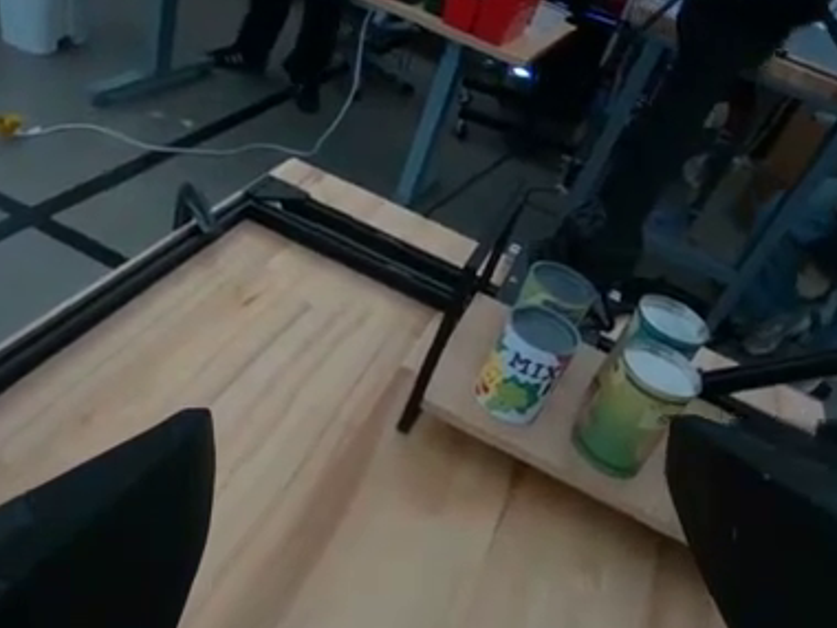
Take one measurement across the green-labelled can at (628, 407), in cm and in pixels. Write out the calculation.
Actual span ≈ 11.9 cm
Edges: (588, 460), (673, 350)
Apparent span = √((673 − 588)² + (460 − 350)²) = 139 px
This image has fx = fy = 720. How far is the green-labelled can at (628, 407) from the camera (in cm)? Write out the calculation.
Depth = focal length × actual span / apparent span = 720 × 11.9 / 139 = 61.6 cm
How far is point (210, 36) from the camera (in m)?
3.458
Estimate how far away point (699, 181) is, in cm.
272.2
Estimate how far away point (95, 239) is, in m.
2.148
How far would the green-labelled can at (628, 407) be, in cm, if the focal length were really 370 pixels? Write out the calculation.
Depth = focal length × actual span / apparent span = 370 × 11.9 / 139 = 31.7 cm
